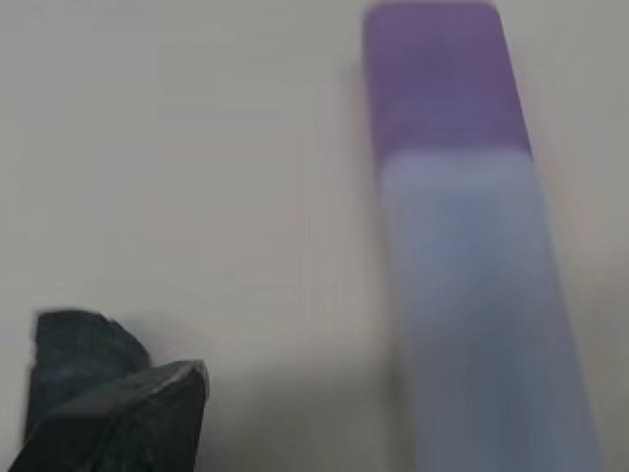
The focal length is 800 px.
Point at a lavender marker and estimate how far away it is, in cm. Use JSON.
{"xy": [486, 372], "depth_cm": 11.6}
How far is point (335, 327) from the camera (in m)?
0.14
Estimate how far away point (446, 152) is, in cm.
13.5
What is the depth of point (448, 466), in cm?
11.0
